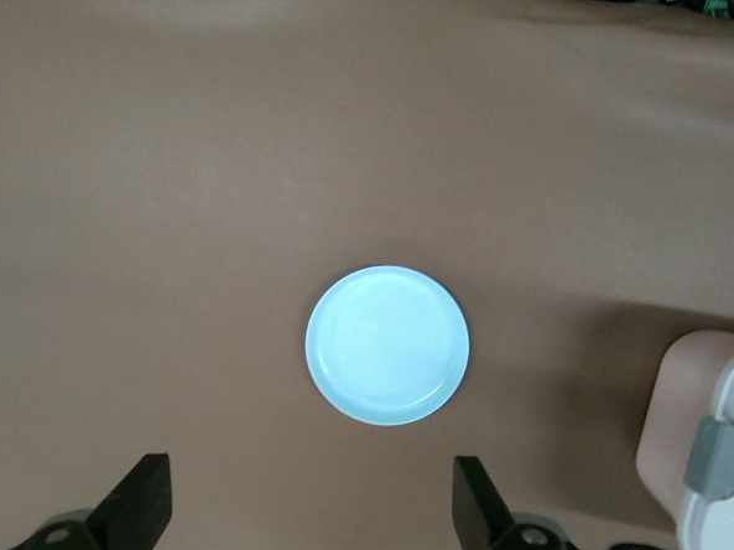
How far do the arm's fingertips sit from the light blue plate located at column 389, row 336? Use mm. Roughly is fine.
Answer: About 400 millimeters
Is the grey latch leftwards compared to the claw? (yes/no)
Answer: No
what depth is the grey latch at
Use mm. Roughly is fine.
Answer: About 394 millimeters
